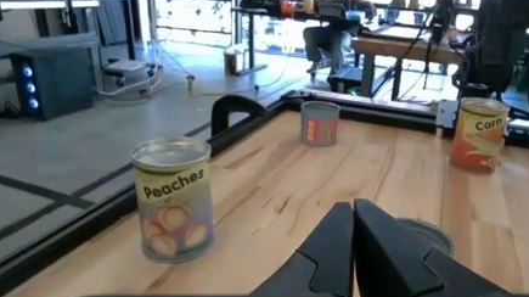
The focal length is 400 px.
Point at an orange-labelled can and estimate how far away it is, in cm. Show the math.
Position in the image: (476, 150)
Edges: (456, 130), (502, 139)
Size in pixels = √((502 - 456)² + (139 - 130)²) = 47 px
Real size ≈ 6.6 cm
Depth = focal length × real size / size in pixels = 400 × 6.6 / 47 = 56.2 cm
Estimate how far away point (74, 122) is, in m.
3.05
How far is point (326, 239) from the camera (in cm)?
8.0
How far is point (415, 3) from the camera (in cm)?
346.4
